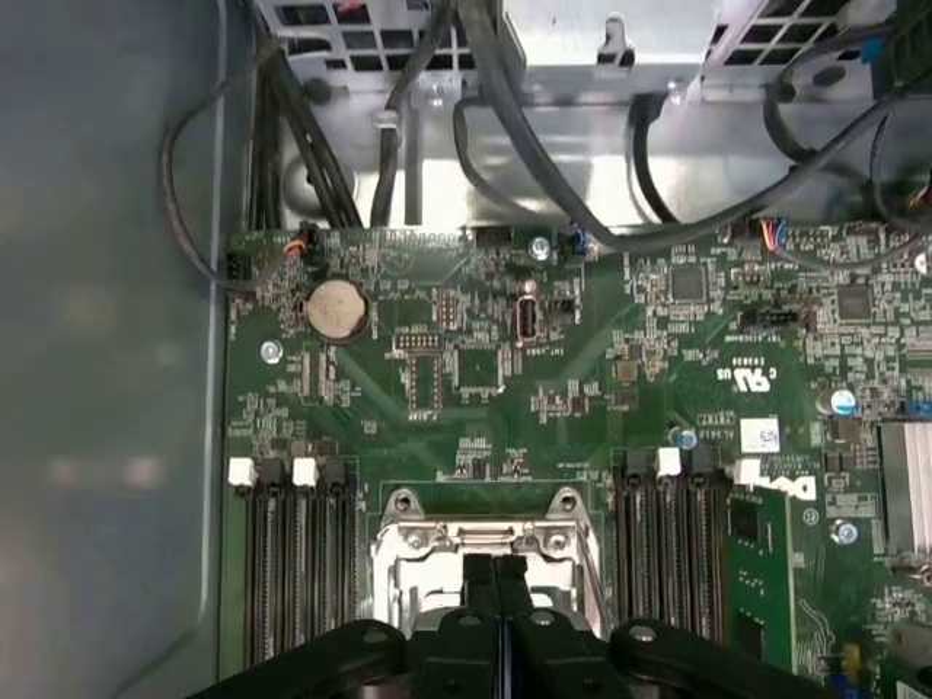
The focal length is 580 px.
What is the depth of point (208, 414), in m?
0.19
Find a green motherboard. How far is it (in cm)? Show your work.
Position in the image: (720, 393)
Edge pixels: (226, 449), (914, 463)
Apparent size = sqrt((914 - 226)^2 + (463 - 449)^2) = 688 px
Real size ≈ 22.7 cm
Distance = focal length * real size / apparent size = 580 * 22.7 / 688 = 19.1 cm
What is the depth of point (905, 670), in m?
0.16
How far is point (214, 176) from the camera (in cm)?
19.9
